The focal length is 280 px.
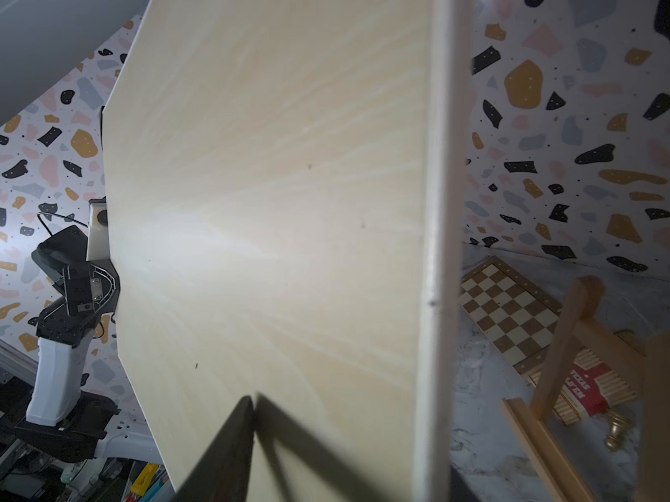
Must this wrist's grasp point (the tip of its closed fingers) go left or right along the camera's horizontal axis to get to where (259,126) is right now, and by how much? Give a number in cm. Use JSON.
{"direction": "left", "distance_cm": 1.8}

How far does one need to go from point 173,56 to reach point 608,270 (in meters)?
0.671

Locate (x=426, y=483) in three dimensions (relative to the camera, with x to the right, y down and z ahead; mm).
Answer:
(17, 41, 54)

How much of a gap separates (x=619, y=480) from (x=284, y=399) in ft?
1.511

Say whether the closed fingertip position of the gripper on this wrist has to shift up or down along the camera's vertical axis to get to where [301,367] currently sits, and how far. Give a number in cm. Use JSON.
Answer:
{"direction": "up", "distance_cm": 2.0}

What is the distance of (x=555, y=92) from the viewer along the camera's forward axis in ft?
1.283

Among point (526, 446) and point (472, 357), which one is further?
point (472, 357)

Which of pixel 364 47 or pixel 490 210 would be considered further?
pixel 490 210

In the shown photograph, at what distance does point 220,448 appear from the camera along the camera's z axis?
0.068 meters

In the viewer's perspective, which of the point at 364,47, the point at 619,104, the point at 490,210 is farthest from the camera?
the point at 490,210

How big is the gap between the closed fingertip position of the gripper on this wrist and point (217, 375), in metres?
0.049

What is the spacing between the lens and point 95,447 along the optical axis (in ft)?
1.675

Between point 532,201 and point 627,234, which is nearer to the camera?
point 627,234

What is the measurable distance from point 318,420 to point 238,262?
5.0 centimetres

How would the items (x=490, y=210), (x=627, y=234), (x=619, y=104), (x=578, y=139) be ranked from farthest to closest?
(x=490, y=210)
(x=627, y=234)
(x=578, y=139)
(x=619, y=104)

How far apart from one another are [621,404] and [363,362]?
0.498 meters

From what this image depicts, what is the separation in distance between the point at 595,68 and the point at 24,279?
3.877 ft

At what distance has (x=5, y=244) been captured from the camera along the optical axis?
663 millimetres

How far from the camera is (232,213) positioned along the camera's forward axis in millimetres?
91

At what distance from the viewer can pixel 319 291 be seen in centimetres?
6.6

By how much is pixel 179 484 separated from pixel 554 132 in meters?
0.575

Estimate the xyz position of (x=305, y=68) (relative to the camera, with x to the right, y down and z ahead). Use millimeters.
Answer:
(-7, -38, 63)

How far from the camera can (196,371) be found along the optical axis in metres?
0.133

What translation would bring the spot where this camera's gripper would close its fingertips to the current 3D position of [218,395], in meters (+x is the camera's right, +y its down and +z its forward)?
(-0.045, 0.006, 0.020)

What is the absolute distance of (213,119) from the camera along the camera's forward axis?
0.318ft

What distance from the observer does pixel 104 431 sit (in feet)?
1.733

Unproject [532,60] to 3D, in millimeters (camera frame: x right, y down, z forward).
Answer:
(261, -236, 384)
